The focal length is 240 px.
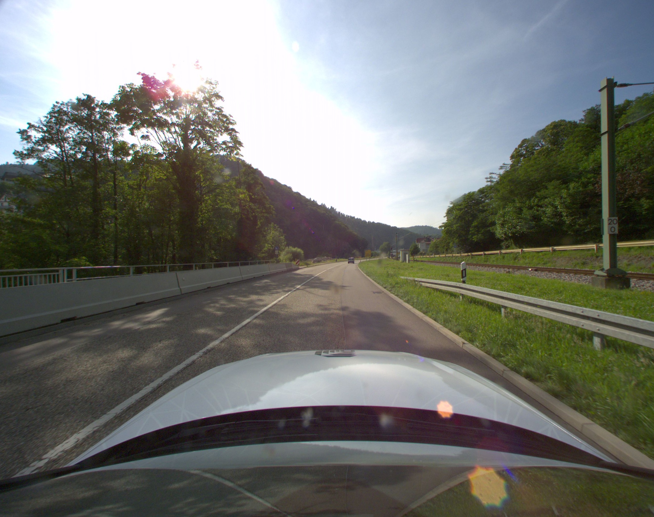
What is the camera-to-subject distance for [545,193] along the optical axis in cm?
2831

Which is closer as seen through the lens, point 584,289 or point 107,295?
point 107,295

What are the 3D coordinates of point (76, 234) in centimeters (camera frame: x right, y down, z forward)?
(-1701, -149, 1634)

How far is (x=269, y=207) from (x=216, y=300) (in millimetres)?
22818

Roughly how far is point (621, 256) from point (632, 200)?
32.6 feet

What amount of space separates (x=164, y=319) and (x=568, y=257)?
26.6m

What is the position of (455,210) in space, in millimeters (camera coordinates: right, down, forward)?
(24967, -9354, 49387)

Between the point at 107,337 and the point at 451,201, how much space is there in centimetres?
5723

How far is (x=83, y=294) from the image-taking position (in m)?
6.18

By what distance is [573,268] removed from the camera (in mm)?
15856

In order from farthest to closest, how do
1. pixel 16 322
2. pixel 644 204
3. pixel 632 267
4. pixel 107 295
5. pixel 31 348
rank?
1. pixel 644 204
2. pixel 632 267
3. pixel 107 295
4. pixel 16 322
5. pixel 31 348

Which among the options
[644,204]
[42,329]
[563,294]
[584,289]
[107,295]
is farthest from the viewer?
[644,204]

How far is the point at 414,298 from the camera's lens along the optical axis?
26.6 ft

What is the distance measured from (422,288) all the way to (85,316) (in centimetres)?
1024

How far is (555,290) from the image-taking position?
8436mm

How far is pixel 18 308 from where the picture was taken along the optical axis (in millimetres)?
4908

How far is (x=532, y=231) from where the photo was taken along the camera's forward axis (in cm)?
2621

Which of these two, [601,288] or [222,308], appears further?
[601,288]

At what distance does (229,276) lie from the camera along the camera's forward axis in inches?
559

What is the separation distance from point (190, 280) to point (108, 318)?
403 cm

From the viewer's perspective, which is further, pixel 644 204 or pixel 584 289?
pixel 644 204

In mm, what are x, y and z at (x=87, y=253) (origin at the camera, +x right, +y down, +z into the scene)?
(-14380, -205, 14421)

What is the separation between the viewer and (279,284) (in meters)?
14.6
